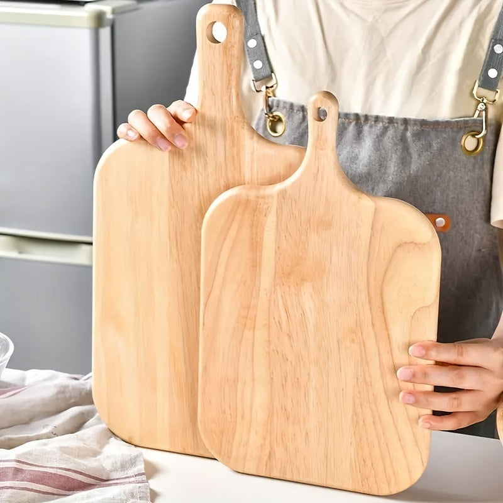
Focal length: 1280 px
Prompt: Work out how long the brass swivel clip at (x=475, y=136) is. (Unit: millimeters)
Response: 72mm.

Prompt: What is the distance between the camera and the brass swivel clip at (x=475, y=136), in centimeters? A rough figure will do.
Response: 123cm.

